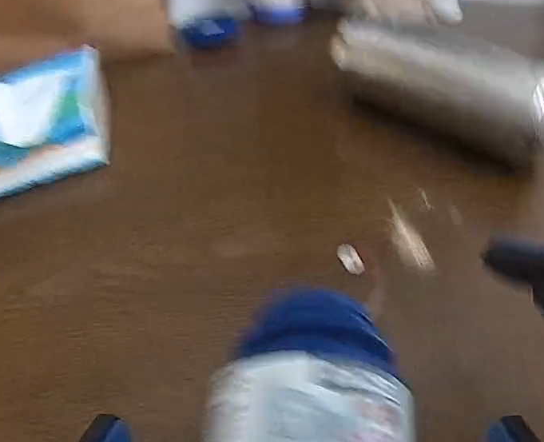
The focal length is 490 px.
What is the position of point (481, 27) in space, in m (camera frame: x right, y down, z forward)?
(0.212, -0.208, 0.454)

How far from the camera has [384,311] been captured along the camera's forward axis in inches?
8.39

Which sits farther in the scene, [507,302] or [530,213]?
[530,213]

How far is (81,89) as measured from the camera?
29.4 cm

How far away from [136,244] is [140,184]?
5.4cm

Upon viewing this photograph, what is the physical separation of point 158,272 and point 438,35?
0.226 metres

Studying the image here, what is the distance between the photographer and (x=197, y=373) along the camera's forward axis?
20.0 cm

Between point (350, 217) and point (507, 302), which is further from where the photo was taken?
point (350, 217)

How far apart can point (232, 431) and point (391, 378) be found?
0.170 feet

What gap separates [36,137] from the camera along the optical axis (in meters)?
0.262

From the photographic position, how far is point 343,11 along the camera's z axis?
476 millimetres

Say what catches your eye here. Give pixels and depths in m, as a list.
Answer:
- steel cup (446, 96): 0.276 m
- tissue pack (22, 129): 0.264 m
- brown wooden table (120, 288): 0.239 m

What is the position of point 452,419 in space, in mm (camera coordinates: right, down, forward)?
(70, 76, 172)

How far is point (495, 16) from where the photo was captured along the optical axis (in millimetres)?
481

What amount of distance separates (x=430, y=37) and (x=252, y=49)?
0.621 feet

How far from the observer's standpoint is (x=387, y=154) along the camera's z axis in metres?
0.297

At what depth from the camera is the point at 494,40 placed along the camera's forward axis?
1.412 feet

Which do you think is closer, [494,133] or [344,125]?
[494,133]
